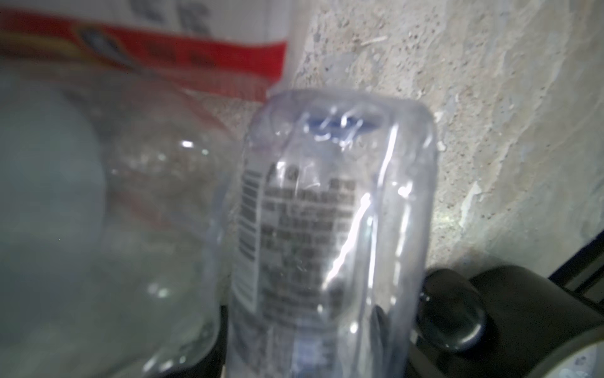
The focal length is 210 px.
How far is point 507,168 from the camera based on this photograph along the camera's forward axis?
0.11 m

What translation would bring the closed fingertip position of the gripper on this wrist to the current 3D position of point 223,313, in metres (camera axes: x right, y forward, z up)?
(-0.030, -0.006, 0.005)

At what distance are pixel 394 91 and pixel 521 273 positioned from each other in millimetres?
120

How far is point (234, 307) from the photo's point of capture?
7.2 cm

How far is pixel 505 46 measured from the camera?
0.09 metres

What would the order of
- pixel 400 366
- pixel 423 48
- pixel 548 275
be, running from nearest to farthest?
1. pixel 400 366
2. pixel 423 48
3. pixel 548 275

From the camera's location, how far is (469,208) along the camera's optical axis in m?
0.11

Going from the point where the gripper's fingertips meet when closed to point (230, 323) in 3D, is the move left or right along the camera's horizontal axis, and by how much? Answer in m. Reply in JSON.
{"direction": "left", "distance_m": 0.023}

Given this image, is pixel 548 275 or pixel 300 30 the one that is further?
pixel 548 275

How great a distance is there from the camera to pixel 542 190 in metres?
0.12

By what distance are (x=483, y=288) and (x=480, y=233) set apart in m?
0.03

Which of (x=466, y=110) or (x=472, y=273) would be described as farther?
(x=472, y=273)

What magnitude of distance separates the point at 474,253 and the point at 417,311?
4.5cm

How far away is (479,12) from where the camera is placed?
0.291 feet

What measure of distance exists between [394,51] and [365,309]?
9.6cm

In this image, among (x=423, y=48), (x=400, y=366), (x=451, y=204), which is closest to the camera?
(x=400, y=366)

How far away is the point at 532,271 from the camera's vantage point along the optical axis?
132mm

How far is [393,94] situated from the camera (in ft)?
0.29

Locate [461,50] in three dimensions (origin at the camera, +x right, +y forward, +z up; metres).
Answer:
(0.070, 0.091, 0.058)

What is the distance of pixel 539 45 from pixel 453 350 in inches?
5.44

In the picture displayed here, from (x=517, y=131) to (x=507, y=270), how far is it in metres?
0.07

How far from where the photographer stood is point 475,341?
98 mm

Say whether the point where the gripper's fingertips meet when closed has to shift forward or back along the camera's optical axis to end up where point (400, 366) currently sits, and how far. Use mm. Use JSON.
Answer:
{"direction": "back", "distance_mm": 27}

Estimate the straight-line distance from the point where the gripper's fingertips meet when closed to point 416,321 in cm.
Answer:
6.6

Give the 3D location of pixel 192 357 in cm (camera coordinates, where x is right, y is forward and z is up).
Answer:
(-3.2, 6.5, -4.7)

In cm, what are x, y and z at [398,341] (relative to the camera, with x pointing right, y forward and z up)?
(3.4, 7.2, -4.6)

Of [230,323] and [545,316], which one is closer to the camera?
[230,323]
